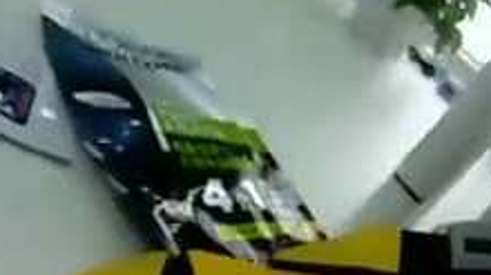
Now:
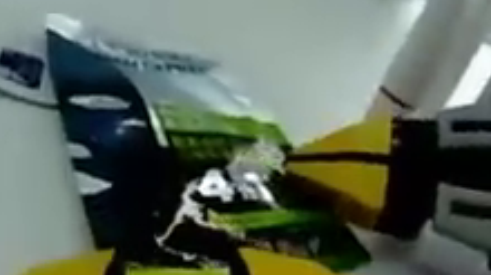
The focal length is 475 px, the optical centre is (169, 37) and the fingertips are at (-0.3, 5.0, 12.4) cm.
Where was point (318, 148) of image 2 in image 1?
[323, 256]
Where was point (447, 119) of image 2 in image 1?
[460, 235]
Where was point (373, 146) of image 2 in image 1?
[382, 263]
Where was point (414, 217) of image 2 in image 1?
out of view
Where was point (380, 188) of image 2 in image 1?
out of view
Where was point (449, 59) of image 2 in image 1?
[466, 162]
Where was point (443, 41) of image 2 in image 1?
[467, 146]
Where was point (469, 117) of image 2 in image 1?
[483, 235]
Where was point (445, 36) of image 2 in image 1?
[470, 142]
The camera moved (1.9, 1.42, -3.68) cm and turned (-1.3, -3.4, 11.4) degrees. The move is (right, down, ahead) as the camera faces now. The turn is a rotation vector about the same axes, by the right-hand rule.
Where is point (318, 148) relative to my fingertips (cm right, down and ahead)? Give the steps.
Match in image 1: (323, 256)
Lens distortion: too large to triangulate
Estimated depth ≈ 19.6 cm
Right of the camera ≈ 6.4 cm
Down from the camera ≈ 4.8 cm
Offset = (right, down, depth) - fingertips = (6.4, 4.8, 19.6) - (-0.3, 5.0, 12.4) = (6.7, -0.2, 7.2) cm
Between the fingers? no
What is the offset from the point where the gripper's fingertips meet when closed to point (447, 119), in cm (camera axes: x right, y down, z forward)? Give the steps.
Match in image 1: (460, 235)
Lens distortion: too large to triangulate
Estimated depth ≈ 18.5 cm
Right of the camera ≈ 12.5 cm
Down from the camera ≈ 3.7 cm
Offset = (right, down, depth) - fingertips = (12.5, 3.7, 18.5) - (-0.3, 5.0, 12.4) = (12.8, -1.3, 6.1) cm
Between the fingers? no
